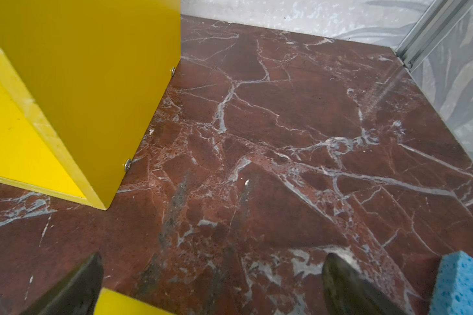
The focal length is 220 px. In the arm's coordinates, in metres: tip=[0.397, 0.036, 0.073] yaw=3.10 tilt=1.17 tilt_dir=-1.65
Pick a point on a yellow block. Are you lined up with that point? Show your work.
Yellow block: at (121, 313)
Where the gripper would land if it went straight down: (198, 288)
Gap right in the picture ≈ -0.040 m
Gap up in the picture ≈ -0.014 m
Picture right, in the arm's axes = (cos(yaw), sin(yaw)) = (cos(3.10), sin(3.10)) = (-0.999, 0.042)
Picture up, in the arm's axes = (-sin(yaw), cos(yaw)) = (-0.042, -0.999)
Move = gap right × picture right + gap up × picture up = -0.040 × (-0.999, 0.042) + (-0.014) × (-0.042, -0.999) = (0.041, 0.012) m
Target = tip + move = (0.397, 0.036) + (0.041, 0.012) = (0.438, 0.048) m
Length of the move = √(0.041² + 0.012²) = 0.043 m
Lined up (within 0.02 m)? 0.043 ≥ 0.02, so no
